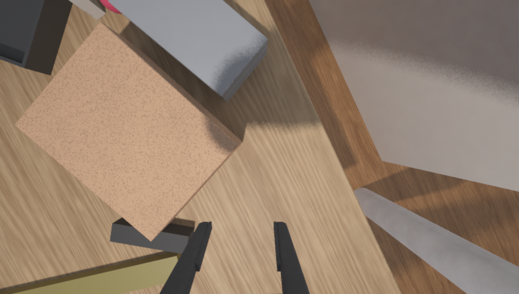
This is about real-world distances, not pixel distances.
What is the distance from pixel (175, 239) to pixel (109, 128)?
14 cm

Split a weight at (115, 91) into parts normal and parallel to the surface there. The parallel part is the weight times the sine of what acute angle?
0°

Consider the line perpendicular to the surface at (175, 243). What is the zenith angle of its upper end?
0°

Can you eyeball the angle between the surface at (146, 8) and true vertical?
90°

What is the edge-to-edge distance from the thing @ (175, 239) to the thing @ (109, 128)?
1 cm

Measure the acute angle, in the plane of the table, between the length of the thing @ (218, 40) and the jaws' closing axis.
40°

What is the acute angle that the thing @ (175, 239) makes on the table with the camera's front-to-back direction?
78°

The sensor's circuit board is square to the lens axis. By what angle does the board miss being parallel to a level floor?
4°

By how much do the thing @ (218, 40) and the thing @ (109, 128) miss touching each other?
2 cm

